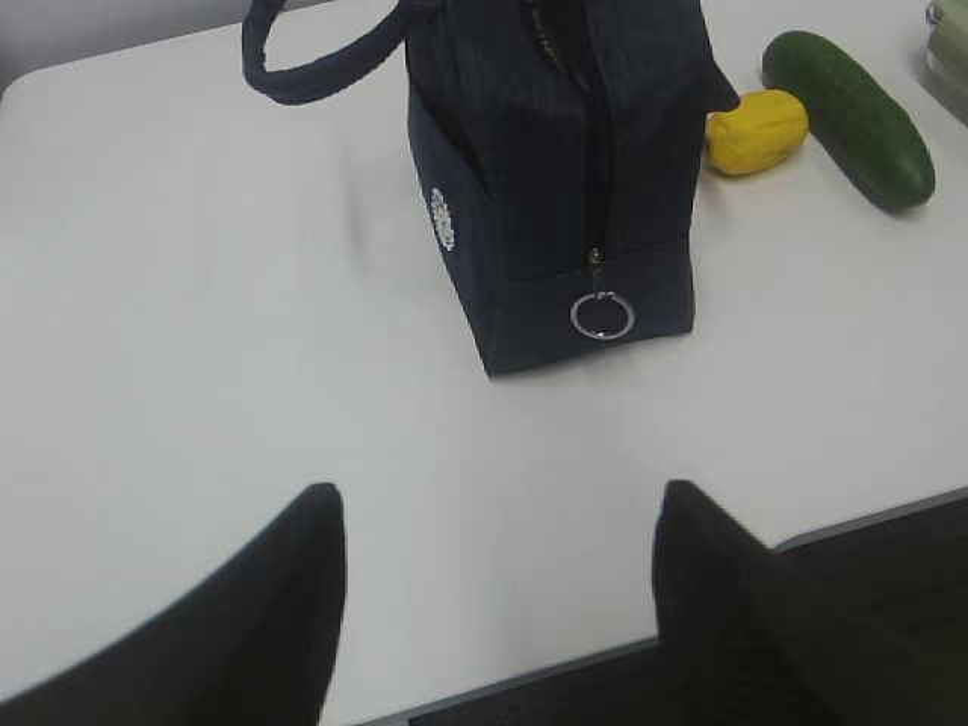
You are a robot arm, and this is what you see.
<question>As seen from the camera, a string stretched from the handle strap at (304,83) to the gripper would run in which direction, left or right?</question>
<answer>right</answer>
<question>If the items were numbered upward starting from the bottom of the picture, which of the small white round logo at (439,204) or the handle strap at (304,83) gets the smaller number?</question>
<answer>the small white round logo</answer>
